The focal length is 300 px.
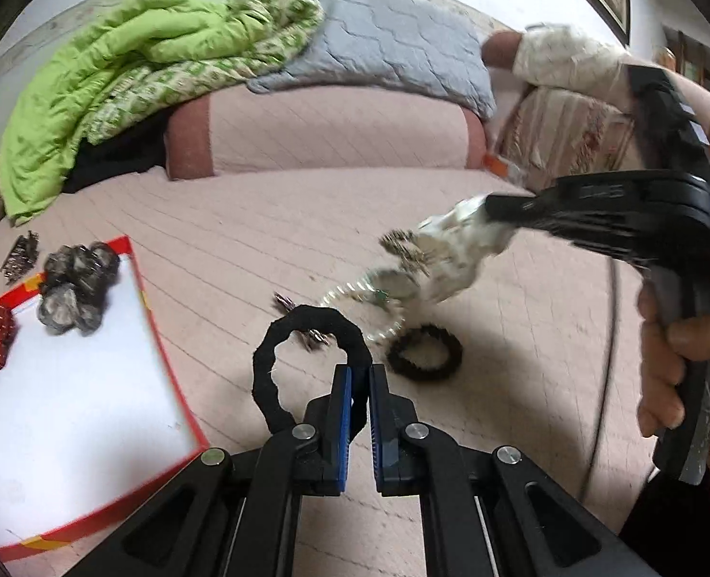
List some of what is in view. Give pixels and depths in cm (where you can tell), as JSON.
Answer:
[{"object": "bed", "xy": [267, 245], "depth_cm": 31.1}, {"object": "black hair tie", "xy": [306, 346]}, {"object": "white scrunchie", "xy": [459, 255], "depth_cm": 18.8}]

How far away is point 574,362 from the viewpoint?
0.222 metres

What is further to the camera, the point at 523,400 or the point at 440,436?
the point at 523,400

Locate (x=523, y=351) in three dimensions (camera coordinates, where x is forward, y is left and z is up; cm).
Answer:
(23.0, -15.2, -5.6)

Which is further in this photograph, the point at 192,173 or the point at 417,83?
the point at 417,83

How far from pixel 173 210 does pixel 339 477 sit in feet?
1.392

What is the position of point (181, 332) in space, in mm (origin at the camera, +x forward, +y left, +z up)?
(203, 138, -34)

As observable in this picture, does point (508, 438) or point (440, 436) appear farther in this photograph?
point (508, 438)

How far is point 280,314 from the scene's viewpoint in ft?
0.770

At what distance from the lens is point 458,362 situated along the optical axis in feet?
0.695

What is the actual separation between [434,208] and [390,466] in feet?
1.438

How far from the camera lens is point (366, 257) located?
0.315 metres

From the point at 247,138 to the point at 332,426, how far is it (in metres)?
0.574

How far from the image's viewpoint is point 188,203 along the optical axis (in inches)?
14.97

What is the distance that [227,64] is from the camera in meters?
0.419

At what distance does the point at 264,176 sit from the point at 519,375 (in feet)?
1.595

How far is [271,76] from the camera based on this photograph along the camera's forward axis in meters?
0.472

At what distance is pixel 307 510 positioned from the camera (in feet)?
0.391
